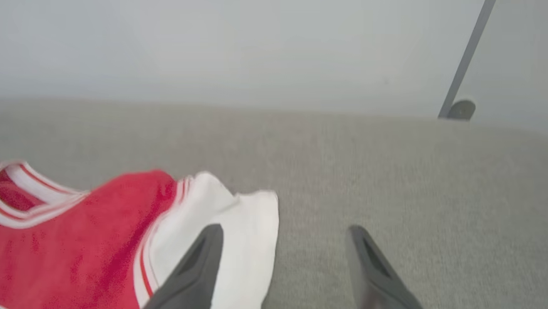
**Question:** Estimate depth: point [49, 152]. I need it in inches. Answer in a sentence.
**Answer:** The camera sees point [49, 152] at a depth of 12.7 inches.

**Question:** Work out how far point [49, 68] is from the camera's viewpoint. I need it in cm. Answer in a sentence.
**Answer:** Relative to the camera, point [49, 68] sits at a depth of 55.8 centimeters.

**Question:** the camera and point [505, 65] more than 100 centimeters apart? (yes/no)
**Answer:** No.

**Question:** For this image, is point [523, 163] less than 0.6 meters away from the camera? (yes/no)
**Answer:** Yes.

